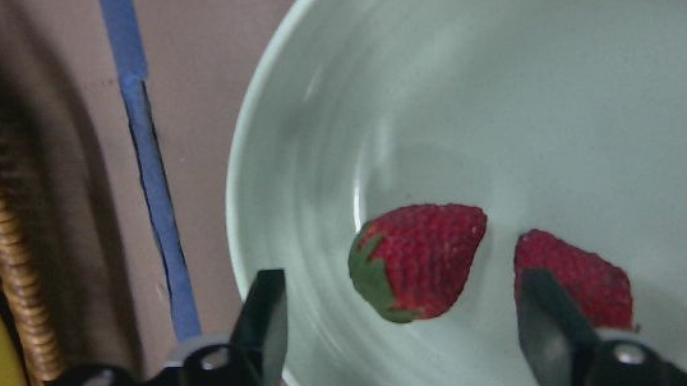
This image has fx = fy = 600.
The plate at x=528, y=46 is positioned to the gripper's right.
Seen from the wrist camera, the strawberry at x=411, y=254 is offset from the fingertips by 2 mm right.
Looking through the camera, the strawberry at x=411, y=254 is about 157 mm away.
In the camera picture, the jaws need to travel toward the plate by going up.
